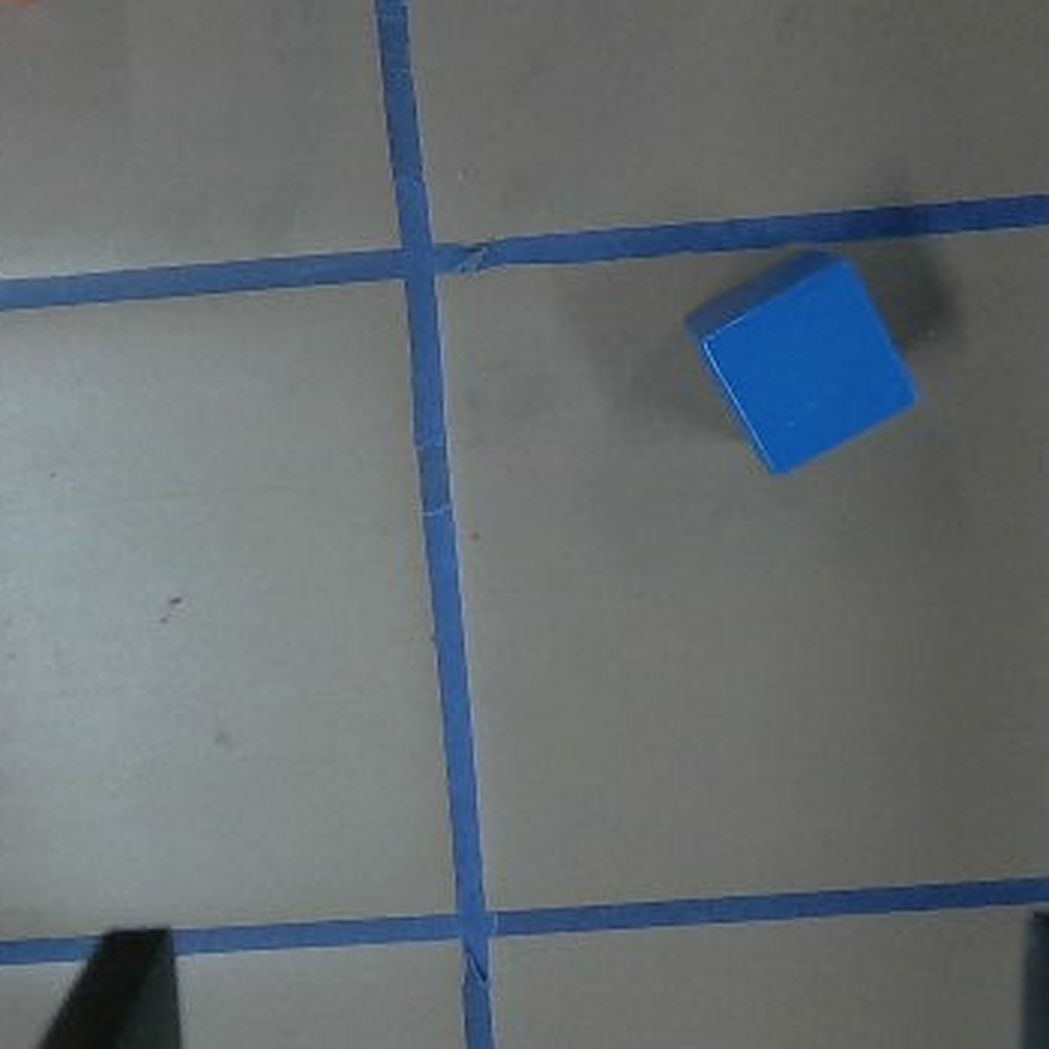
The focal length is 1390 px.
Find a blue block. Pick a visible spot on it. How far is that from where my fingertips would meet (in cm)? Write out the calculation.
Where the fingertips would meet: at (591, 951), depth ≈ 16.0 cm
Blue block: at (798, 352), depth ≈ 41.1 cm
Forward = object depth - fingertip depth = 41.1 - 16.0 = 25.1 cm
Right of the fingertips ≈ 7.9 cm
Down from the fingertips ≈ -8.6 cm
Distance = √(forward² + right² + down²) = √(25.1² + 7.9² + (-8.6)²) = 27.7 cm
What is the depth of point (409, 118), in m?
0.449
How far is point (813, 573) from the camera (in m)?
0.476
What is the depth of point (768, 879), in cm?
50.0
